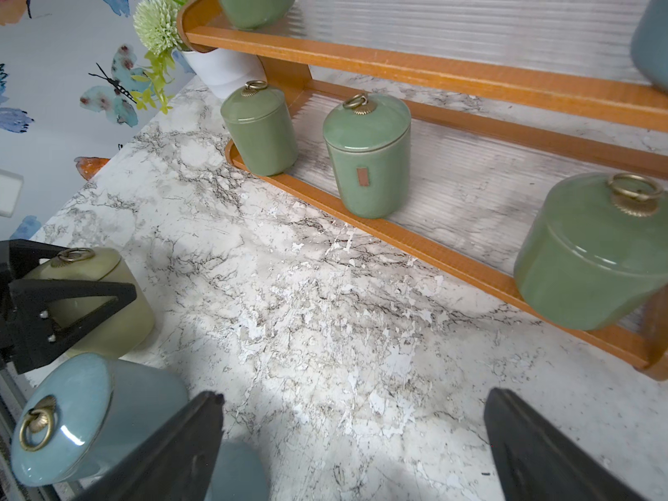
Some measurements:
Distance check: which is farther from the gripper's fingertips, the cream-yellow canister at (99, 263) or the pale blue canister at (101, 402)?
the cream-yellow canister
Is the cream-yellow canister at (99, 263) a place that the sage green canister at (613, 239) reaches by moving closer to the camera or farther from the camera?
farther
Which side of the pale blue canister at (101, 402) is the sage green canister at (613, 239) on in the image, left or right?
right
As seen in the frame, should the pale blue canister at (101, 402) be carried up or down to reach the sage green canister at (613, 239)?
up
